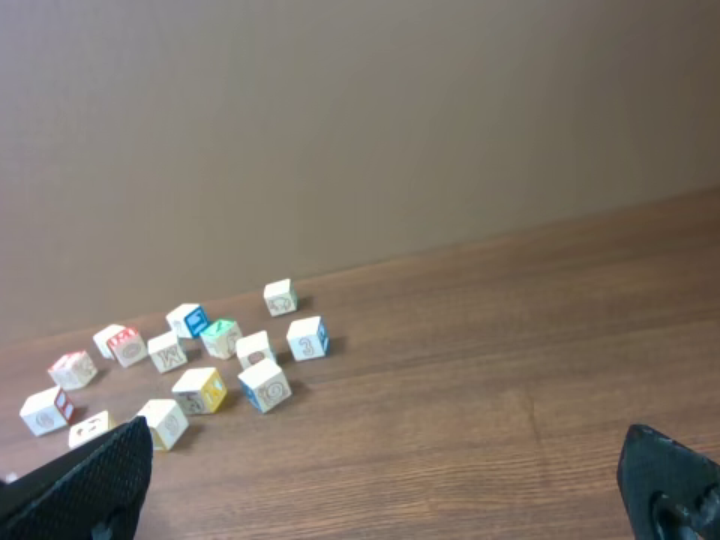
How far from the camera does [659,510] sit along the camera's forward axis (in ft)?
0.262

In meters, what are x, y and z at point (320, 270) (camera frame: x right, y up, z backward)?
(-0.052, -0.001, -0.650)

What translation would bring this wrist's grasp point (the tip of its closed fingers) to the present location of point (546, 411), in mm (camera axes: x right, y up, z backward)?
(124, -63, -233)

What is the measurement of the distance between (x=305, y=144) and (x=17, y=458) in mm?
424

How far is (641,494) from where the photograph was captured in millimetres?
85

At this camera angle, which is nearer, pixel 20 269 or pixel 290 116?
pixel 290 116

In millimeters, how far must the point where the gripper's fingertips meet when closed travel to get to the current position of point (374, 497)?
239

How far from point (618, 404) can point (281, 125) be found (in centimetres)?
44.8

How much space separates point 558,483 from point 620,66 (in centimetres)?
46.0

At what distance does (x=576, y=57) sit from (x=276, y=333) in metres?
0.446

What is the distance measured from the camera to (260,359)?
0.461 m

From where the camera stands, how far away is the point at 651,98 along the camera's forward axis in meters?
0.533

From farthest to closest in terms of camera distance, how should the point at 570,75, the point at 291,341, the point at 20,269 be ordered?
the point at 20,269
the point at 570,75
the point at 291,341

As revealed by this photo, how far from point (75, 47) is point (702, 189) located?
741 mm

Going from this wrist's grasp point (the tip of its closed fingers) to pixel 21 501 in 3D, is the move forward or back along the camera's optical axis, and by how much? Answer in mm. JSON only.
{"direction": "back", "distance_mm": 29}

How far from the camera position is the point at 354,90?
0.548 meters

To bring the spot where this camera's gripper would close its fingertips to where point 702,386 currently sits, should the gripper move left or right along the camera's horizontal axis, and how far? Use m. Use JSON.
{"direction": "right", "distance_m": 0.222}

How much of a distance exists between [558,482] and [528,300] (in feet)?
0.676

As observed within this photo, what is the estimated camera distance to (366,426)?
0.366m

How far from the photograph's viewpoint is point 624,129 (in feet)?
1.801

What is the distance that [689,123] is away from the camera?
541mm

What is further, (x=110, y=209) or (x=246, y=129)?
(x=110, y=209)

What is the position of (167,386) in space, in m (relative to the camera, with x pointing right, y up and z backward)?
(-0.193, -0.117, -0.499)

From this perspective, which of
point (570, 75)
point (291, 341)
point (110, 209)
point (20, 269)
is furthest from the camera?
point (20, 269)

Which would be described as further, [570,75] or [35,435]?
[570,75]

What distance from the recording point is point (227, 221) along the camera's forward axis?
626mm

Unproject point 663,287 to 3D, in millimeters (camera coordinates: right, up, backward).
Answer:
(270, -15, -416)
